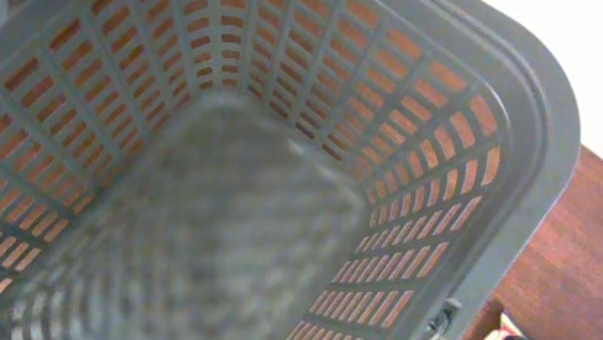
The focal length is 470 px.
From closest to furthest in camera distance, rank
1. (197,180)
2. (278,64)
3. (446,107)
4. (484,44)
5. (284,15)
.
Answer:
(484,44) < (446,107) < (284,15) < (278,64) < (197,180)

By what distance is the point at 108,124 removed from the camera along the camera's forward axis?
38.1 cm

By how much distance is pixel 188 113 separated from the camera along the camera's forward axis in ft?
1.626

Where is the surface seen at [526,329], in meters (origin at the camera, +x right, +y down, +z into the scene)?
(0.244, 0.173, 0.521)

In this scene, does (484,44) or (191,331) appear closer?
(484,44)

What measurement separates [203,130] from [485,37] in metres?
0.315

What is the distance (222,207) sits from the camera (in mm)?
476

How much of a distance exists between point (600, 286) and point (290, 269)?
359 millimetres

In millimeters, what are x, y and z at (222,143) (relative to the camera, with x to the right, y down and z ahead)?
(-84, -27, 495)

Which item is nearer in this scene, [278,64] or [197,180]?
[278,64]

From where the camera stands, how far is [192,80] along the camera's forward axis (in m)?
0.458

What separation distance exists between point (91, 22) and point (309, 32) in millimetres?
155

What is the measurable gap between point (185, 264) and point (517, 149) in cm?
32.0

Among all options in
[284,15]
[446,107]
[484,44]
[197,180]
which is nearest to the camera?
[484,44]

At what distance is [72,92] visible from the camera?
31.0cm

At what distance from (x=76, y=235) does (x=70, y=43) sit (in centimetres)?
22.8

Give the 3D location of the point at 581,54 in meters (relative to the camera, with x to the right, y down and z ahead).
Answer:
(0.290, -0.119, 0.517)

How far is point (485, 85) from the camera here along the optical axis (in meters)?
0.265

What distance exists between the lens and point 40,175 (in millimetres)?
347

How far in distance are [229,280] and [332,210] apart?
0.127m

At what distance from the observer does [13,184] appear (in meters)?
0.320

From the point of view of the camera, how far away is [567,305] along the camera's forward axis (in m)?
0.535
